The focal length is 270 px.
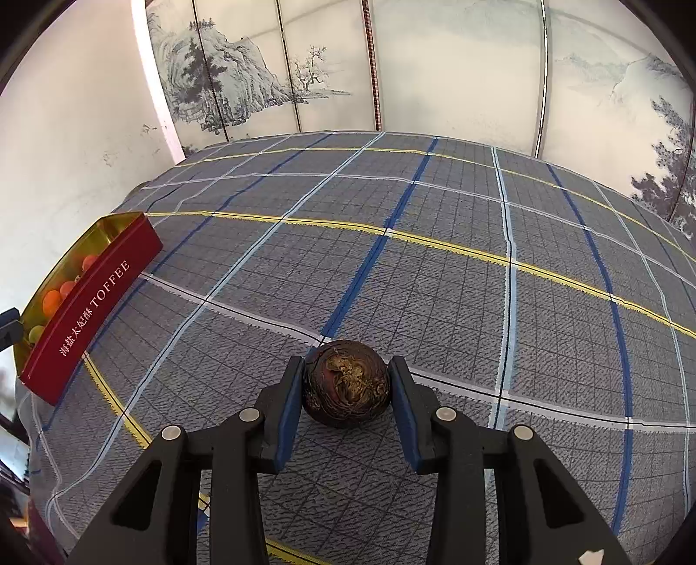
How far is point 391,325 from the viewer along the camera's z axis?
0.155 metres

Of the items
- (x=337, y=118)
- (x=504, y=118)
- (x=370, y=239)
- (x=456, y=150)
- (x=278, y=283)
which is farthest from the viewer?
(x=337, y=118)

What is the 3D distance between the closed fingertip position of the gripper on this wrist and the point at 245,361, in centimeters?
6.4

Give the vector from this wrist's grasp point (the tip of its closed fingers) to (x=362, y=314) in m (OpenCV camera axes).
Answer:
(0.008, -0.025, 0.034)

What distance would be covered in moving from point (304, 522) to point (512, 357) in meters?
0.137

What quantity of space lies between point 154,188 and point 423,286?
60.7cm

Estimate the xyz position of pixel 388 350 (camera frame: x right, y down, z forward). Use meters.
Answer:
(0.023, 0.031, 0.144)

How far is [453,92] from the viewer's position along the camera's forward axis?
1.786ft

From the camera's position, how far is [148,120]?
3.625ft

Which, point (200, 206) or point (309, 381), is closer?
point (309, 381)

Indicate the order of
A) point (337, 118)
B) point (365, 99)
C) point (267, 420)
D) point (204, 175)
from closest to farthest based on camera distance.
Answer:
point (267, 420) → point (204, 175) → point (365, 99) → point (337, 118)

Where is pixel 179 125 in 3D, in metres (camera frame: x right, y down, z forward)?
(-1.078, -1.094, 1.215)

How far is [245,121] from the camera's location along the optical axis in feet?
3.553

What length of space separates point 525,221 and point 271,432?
0.886 ft

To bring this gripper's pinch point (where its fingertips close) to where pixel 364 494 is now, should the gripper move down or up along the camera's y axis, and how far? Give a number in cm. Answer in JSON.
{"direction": "down", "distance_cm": 5.0}

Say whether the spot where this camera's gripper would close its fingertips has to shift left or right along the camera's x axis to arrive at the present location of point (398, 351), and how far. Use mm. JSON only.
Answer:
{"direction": "right", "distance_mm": 27}

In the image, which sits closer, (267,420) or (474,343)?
(267,420)

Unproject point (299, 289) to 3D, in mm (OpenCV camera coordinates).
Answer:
(-32, -4, 183)

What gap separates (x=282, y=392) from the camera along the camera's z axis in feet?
0.301

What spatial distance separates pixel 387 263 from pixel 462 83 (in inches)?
27.76

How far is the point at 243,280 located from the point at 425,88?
753mm

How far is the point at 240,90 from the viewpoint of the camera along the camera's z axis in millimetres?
948

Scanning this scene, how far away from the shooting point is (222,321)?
6.73 inches

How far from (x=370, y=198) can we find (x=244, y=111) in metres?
1.255

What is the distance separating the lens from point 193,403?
13.0cm

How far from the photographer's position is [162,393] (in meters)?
0.134

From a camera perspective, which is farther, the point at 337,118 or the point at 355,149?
the point at 337,118
